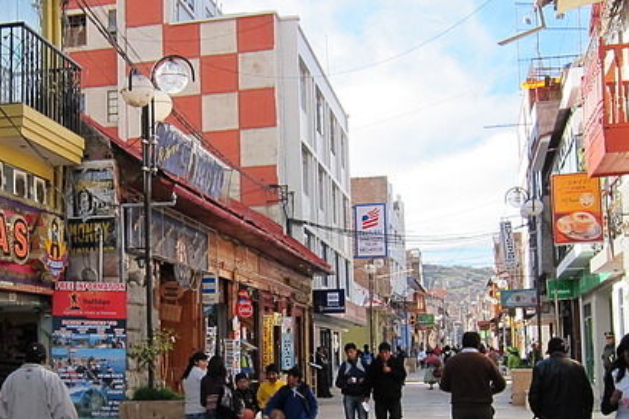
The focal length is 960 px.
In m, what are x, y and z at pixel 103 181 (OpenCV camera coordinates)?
(-3.20, -0.43, 14.40)

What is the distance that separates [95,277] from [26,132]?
2769 millimetres

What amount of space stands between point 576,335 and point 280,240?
10.4 metres

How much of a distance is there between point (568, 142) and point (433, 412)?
844cm

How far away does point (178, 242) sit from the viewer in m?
17.9

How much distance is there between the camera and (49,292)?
533 inches

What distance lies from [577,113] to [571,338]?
9286 mm

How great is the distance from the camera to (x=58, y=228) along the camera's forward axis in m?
14.0

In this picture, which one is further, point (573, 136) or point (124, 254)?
point (573, 136)

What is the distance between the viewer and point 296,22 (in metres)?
34.9

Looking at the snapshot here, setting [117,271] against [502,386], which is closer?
[502,386]

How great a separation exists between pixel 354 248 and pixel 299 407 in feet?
110

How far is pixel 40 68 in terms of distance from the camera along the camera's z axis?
13472mm

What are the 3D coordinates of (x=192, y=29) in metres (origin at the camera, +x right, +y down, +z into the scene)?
(-4.40, -6.40, 34.67)

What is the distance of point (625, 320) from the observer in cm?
1836

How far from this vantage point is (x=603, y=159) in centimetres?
1255

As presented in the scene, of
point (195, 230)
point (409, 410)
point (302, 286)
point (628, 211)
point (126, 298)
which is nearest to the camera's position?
point (126, 298)

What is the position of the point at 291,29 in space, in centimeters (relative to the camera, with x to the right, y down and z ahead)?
(-86, -633, 3467)

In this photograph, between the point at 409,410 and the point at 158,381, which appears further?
the point at 409,410

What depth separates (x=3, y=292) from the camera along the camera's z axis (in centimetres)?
1241

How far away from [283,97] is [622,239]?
60.9 feet

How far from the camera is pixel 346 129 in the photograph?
48.9 metres

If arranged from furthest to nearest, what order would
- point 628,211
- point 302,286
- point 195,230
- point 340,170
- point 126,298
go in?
point 340,170, point 302,286, point 195,230, point 628,211, point 126,298
